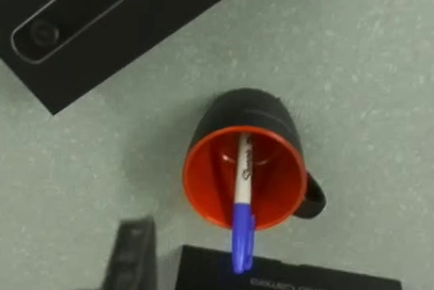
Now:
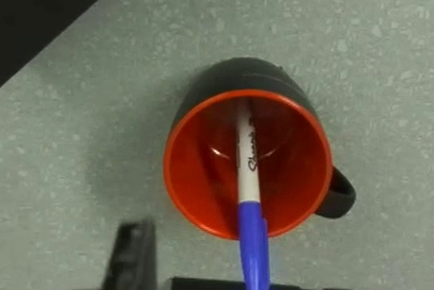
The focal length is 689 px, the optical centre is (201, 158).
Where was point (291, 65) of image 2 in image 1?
[287, 97]
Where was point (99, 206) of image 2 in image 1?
[130, 187]
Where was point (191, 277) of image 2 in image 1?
[197, 246]
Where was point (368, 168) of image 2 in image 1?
[342, 178]
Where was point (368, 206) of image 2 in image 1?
[339, 206]
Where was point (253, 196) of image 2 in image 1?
[245, 199]
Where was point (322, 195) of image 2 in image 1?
[299, 202]
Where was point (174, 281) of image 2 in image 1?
[184, 248]
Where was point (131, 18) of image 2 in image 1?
[167, 51]
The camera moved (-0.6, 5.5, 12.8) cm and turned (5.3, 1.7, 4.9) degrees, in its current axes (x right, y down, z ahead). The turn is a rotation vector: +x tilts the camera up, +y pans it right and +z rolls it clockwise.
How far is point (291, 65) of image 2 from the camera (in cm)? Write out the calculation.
Match in image 1: (287, 97)
Lens distortion: small
Without the rotation = (287, 97) rotated by (-5.3, -1.7, -4.9) degrees = (263, 155)
Shift in y = 155 - 65 = 90 px
Pixels from centre = 155 - 158 = -3 px
Depth = (focal length * move down - pixels from centre * move ahead) / shift = (689 * 5.5 - (-3) * 12.8) / 90 = (3789.5 - (-38.4)) / 90 = 3827.9 / 90 = 42.5 cm
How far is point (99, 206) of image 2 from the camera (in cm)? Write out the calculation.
Match in image 1: (130, 187)
Lens distortion: small
Without the rotation = (130, 187) rotated by (-5.3, -1.7, -4.9) degrees = (114, 258)
Shift in y = 258 - 206 = 52 px
Pixels from centre = 258 - 158 = 100 px
Depth = (focal length * move down - pixels from centre * move ahead) / shift = (689 * 5.5 - 100 * 12.8) / 52 = (3789.5 - 1280) / 52 = 2509.5 / 52 = 48.3 cm
